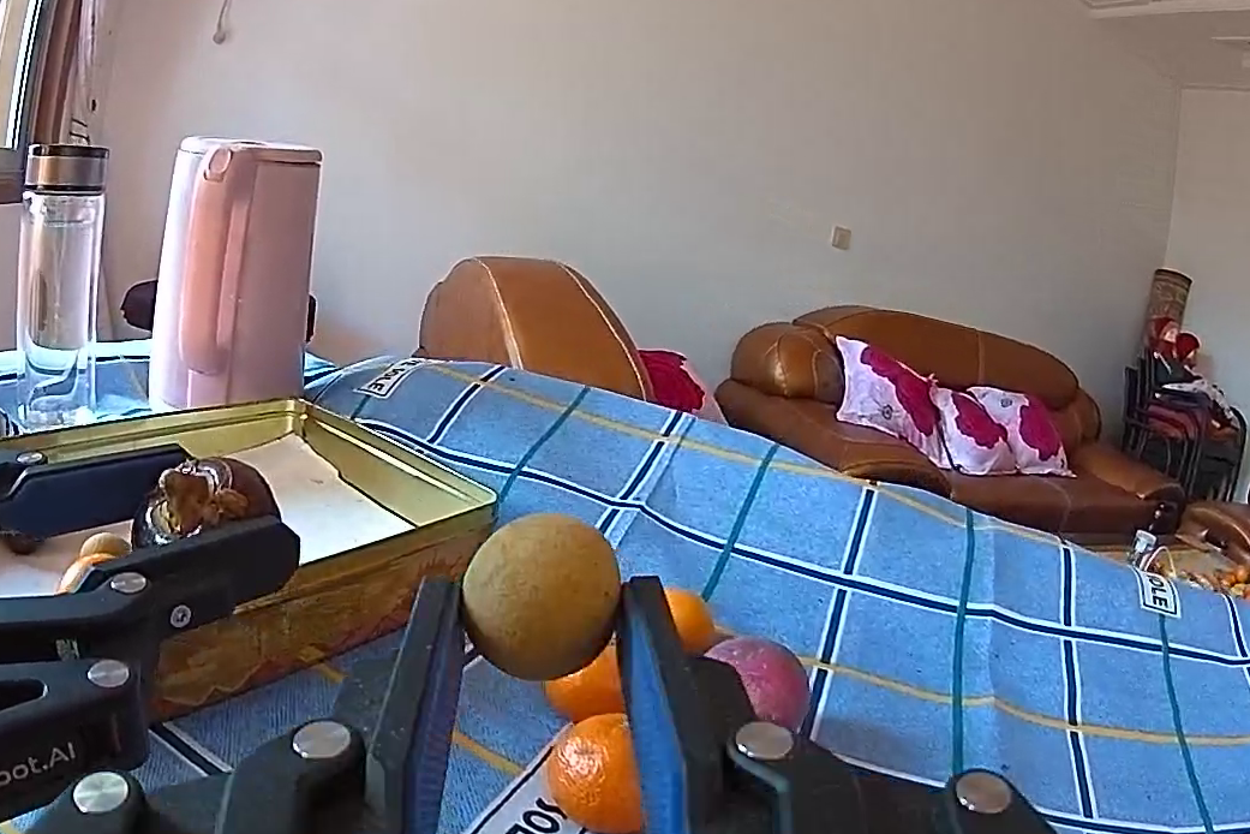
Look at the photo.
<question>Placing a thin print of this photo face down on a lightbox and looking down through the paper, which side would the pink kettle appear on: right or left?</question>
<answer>right</answer>
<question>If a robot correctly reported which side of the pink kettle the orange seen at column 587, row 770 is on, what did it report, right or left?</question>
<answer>right</answer>
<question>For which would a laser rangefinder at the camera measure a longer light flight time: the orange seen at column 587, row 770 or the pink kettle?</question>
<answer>the pink kettle</answer>
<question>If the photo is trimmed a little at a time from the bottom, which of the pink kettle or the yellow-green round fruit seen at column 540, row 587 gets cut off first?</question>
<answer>the yellow-green round fruit</answer>
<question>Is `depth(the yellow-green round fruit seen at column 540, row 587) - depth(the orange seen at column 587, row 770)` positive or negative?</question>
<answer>negative</answer>
